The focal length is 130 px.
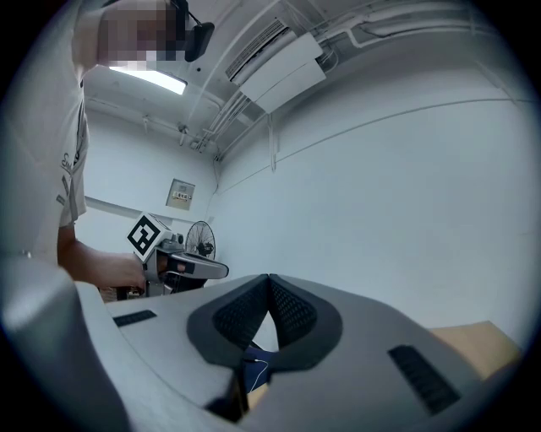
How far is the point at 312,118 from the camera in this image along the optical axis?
1146 millimetres

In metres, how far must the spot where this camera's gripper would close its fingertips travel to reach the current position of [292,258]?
0.948

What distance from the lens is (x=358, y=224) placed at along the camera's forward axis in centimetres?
69.6

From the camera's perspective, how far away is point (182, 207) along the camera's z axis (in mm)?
2180

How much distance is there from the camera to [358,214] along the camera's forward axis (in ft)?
2.320

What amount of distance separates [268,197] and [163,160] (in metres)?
2.324

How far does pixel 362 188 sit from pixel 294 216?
554mm

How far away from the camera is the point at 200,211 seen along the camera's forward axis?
2.428m

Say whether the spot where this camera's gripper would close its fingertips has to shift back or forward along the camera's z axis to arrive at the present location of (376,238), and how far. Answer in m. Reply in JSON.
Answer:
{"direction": "forward", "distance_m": 0.498}

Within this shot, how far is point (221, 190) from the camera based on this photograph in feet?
7.859

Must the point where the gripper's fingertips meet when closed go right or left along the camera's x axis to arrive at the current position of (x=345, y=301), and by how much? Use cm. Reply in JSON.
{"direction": "right", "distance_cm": 5.3}

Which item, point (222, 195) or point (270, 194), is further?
point (222, 195)

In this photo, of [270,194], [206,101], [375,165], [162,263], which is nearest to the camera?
[162,263]

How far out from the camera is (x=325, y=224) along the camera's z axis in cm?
86.0

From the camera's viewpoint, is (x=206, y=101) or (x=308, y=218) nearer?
(x=308, y=218)

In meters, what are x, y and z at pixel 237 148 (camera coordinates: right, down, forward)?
(-0.680, -1.290, 2.329)

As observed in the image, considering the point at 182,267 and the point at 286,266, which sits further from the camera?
the point at 286,266

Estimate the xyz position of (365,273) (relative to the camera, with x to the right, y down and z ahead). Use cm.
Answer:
(54.6, 35.4, 60.1)

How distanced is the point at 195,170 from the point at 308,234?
2.638m

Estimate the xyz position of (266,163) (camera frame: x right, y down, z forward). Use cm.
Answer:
(-5.8, -61.7, 152.0)

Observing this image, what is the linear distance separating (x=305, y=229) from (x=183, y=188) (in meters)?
2.457

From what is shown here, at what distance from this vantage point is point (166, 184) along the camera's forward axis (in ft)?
6.577

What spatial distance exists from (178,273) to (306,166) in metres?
1.144

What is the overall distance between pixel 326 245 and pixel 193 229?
71.65 inches

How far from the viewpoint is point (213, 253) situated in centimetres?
169.4

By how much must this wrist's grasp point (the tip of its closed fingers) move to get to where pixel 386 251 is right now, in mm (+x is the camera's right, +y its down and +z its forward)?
(645, 158, 443)

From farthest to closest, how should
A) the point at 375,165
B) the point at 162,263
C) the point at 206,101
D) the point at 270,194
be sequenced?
the point at 206,101 → the point at 270,194 → the point at 375,165 → the point at 162,263
